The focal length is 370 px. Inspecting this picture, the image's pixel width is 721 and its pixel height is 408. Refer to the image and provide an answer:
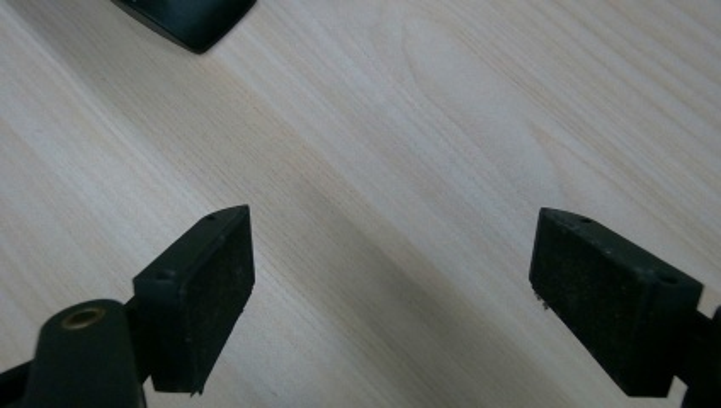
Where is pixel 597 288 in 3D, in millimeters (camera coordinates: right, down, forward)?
(48, 17, 75)

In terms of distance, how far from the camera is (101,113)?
0.505 ft

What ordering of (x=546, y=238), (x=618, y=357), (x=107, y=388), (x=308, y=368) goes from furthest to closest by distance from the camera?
(x=308, y=368), (x=546, y=238), (x=618, y=357), (x=107, y=388)

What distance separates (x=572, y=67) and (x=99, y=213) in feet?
0.666

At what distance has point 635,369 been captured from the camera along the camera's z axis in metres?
0.068

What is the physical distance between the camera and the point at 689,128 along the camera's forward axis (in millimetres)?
149

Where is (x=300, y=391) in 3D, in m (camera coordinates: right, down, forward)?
(-0.022, 0.070, 0.137)

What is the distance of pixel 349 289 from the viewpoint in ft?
0.465

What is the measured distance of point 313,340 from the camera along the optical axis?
0.139 meters

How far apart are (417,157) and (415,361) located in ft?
0.257

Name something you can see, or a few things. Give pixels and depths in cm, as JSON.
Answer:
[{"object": "stapler", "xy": [182, 17], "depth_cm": 14.9}]

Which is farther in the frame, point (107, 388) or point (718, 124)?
point (718, 124)

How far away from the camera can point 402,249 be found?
0.472 feet

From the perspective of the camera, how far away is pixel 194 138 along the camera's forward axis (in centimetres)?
15.2

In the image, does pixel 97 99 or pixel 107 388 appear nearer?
pixel 107 388

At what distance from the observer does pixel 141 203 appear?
0.148 meters

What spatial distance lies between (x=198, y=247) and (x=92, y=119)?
120 mm

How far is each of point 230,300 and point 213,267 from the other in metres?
0.013
